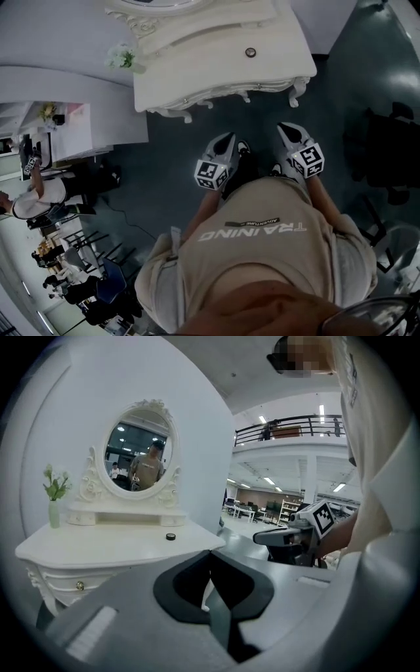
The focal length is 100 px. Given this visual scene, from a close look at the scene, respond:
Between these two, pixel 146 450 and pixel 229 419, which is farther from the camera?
pixel 229 419

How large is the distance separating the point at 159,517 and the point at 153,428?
2.075 feet

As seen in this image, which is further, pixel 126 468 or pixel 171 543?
pixel 126 468

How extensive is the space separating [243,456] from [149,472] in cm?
325.2

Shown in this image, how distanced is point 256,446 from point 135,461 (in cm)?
315.2

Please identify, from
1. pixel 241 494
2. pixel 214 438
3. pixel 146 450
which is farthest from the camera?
pixel 241 494

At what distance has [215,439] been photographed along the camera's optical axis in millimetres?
909

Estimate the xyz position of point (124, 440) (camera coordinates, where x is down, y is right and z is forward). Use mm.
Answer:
(-403, -542, 457)

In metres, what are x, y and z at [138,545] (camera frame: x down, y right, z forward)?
(0.182, -0.300, 0.345)

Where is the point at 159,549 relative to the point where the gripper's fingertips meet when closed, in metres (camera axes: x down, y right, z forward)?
(0.147, -0.215, 0.256)

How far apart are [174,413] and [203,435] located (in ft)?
1.009

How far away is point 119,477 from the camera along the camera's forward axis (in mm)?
488

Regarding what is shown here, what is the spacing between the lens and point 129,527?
455 millimetres

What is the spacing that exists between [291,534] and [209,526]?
3.075 feet

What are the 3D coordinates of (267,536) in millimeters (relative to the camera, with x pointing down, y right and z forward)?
(75, 130, 197)

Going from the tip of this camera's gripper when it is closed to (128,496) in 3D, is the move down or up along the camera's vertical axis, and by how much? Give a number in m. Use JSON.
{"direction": "up", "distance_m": 0.095}

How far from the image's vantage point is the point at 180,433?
0.659 meters

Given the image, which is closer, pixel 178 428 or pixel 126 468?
pixel 126 468

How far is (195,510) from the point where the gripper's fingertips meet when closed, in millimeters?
810

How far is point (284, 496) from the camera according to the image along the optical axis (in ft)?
16.444

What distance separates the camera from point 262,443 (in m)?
2.452

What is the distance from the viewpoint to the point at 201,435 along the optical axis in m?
0.786

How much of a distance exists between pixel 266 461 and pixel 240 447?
3.255 feet

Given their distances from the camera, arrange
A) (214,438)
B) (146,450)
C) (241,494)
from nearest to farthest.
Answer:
(146,450)
(214,438)
(241,494)

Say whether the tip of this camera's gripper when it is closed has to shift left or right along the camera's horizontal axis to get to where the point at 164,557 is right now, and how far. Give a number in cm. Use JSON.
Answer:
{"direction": "left", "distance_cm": 18.1}

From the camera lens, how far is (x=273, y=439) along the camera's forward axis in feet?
7.213

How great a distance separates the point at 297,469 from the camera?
2.655 m
